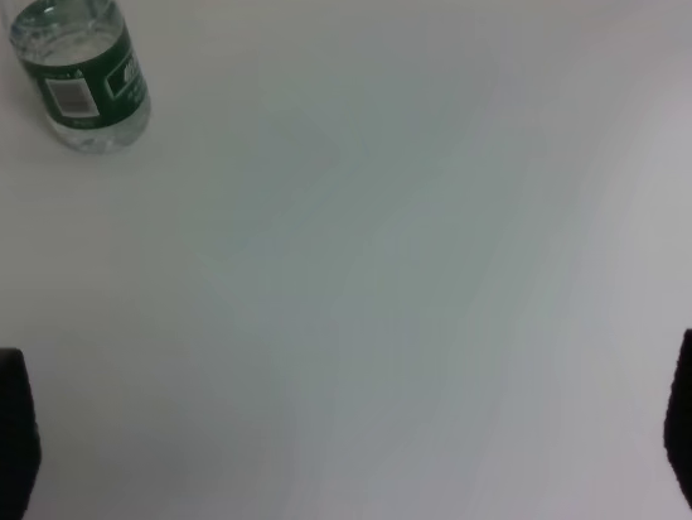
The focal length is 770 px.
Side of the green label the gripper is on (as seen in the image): right
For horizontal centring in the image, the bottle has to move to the right.
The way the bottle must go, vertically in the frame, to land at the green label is down.
